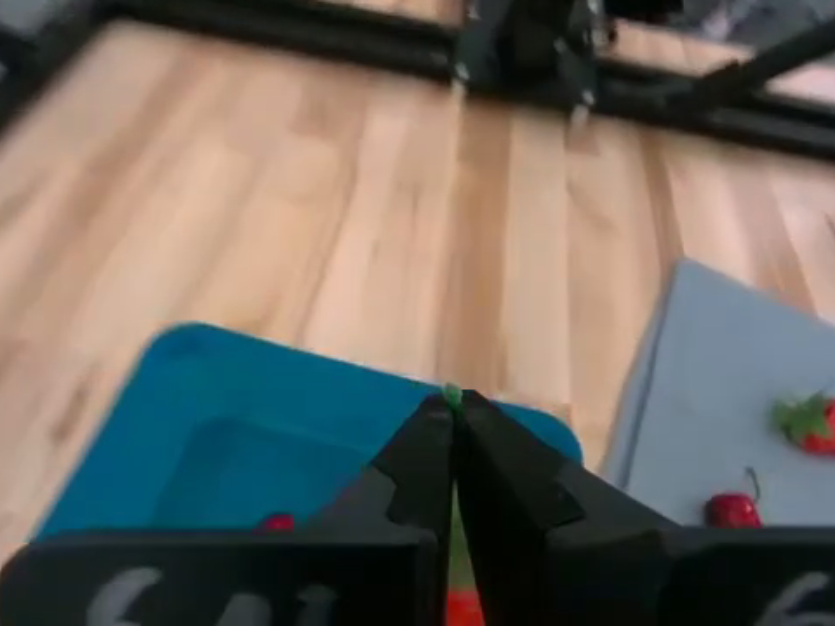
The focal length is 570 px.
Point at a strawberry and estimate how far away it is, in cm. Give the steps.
Pixel: (818, 419)
Opposite edges: (815, 393), (815, 454)
Size in pixels = 454 − 393 = 61 px
Physical size ≈ 3.4 cm
Depth = focal length × physical size ÷ size in pixels = 570 × 3.4 ÷ 61 = 31.8 cm
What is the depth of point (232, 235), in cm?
36.3
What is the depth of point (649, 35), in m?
0.58
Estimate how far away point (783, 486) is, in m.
0.30
